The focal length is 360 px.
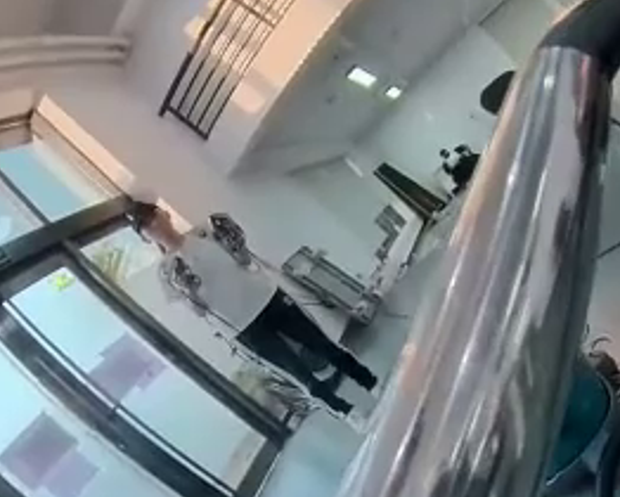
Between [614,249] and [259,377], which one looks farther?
[259,377]

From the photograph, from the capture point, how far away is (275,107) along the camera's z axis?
159.11 inches

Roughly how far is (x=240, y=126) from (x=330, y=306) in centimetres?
221.9

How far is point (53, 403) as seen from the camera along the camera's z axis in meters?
1.943

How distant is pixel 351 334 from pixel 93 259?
2.464 m

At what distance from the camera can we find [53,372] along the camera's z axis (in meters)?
2.084

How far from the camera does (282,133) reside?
15.510ft

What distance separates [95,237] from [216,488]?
7.741 ft

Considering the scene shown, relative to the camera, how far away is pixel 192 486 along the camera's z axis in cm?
198.1

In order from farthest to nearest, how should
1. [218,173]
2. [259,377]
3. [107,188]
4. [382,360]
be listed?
[218,173] > [107,188] > [259,377] > [382,360]

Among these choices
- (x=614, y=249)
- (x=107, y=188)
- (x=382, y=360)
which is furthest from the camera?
(x=107, y=188)

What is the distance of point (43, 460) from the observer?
65.32 inches

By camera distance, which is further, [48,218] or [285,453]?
[48,218]

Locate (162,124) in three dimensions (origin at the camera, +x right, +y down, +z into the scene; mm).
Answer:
(-1764, -1540, 4446)

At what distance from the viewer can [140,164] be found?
3698 millimetres

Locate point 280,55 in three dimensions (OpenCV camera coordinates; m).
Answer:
(-0.330, -1.963, 3.740)

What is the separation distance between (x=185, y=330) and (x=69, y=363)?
0.964m

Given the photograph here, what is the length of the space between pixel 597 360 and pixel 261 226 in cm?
376.5

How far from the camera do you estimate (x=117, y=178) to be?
3.594 metres

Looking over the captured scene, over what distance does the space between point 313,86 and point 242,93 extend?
0.837 meters

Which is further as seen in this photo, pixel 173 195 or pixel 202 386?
pixel 173 195

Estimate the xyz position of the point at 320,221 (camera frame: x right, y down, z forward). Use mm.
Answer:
(141, -374, 5093)

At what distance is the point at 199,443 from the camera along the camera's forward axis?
226.2cm
